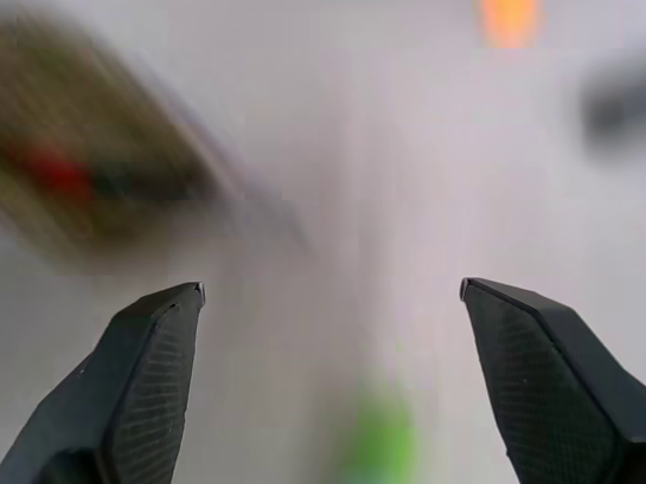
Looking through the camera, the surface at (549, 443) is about 0.068 m away.
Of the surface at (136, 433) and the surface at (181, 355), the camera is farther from the surface at (181, 355).
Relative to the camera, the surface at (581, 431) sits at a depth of 0.062 m.
